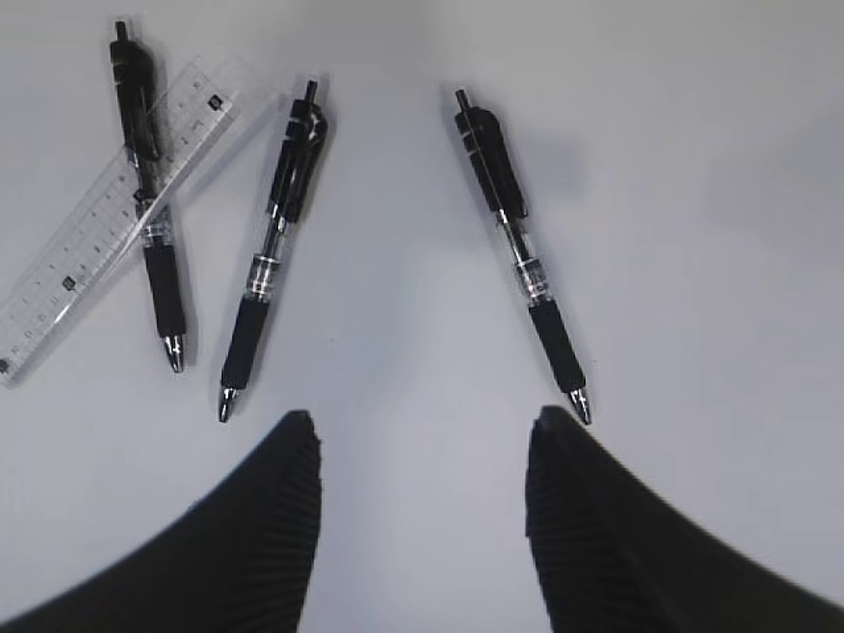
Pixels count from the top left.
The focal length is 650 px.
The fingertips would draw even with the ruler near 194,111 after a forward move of 172 millimetres.
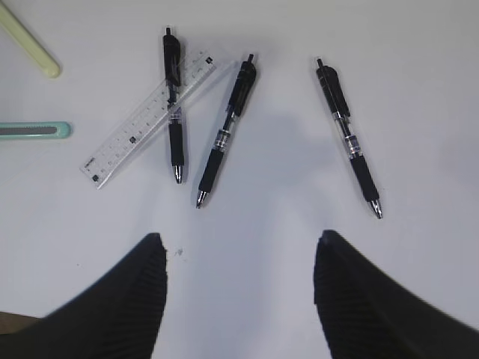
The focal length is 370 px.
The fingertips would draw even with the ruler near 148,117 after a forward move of 227 millimetres.
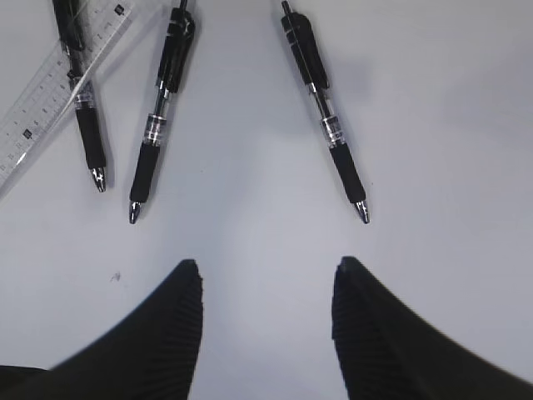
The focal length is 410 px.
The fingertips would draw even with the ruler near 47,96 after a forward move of 164 millimetres.
